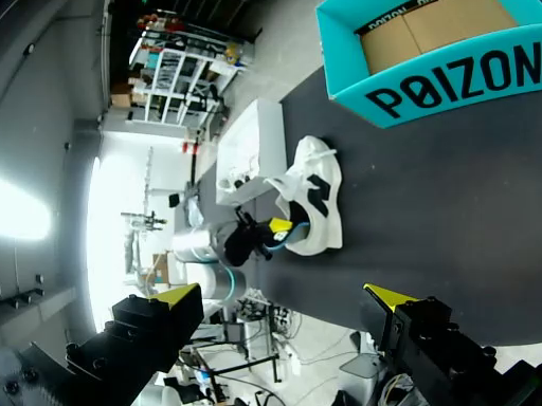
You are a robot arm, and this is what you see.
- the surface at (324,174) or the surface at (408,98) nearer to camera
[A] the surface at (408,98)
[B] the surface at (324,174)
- A
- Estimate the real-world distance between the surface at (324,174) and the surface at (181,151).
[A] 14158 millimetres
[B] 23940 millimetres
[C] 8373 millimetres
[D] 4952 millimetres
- D
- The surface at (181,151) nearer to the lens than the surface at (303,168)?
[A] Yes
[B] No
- B
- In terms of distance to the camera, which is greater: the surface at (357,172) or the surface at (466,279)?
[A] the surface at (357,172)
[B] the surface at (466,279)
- A
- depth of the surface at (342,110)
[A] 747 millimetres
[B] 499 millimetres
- B
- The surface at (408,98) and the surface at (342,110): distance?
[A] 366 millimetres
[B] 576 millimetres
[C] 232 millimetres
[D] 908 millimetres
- C
